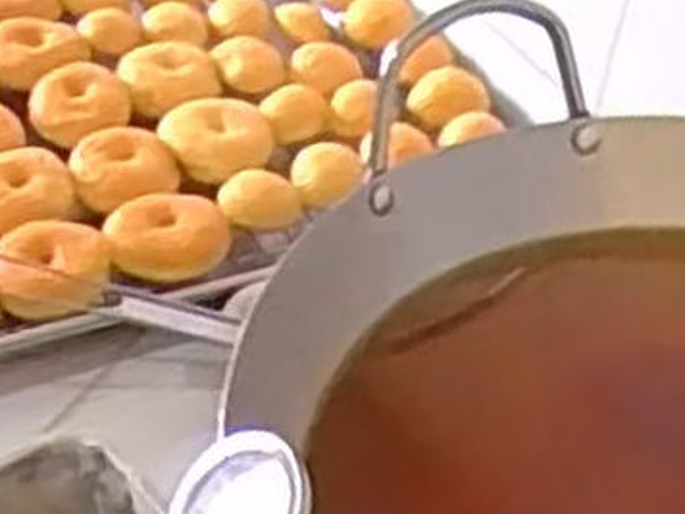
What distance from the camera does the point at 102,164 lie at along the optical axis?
34.30 inches

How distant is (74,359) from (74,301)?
0.037 meters

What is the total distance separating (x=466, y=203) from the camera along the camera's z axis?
1.998ft

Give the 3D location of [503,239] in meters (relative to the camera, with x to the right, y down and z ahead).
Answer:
(0.067, -0.007, 0.624)

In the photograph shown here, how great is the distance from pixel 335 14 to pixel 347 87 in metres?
0.102

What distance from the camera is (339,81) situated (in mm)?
954

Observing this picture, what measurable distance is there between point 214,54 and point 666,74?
0.977 feet

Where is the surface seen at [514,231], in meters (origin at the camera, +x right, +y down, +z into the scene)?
(0.071, -0.010, 0.624)

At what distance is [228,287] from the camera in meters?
0.814

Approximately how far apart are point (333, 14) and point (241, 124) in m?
0.155

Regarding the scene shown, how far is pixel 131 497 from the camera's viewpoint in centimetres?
64.9

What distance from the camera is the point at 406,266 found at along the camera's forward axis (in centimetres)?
60.4

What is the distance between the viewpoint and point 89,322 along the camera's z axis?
0.787 m

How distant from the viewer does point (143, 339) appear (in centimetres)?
79.6

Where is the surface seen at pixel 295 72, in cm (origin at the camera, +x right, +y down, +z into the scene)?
(-3.1, -11.9, 93.9)

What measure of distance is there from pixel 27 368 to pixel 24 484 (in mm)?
159

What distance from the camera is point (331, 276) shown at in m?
0.601
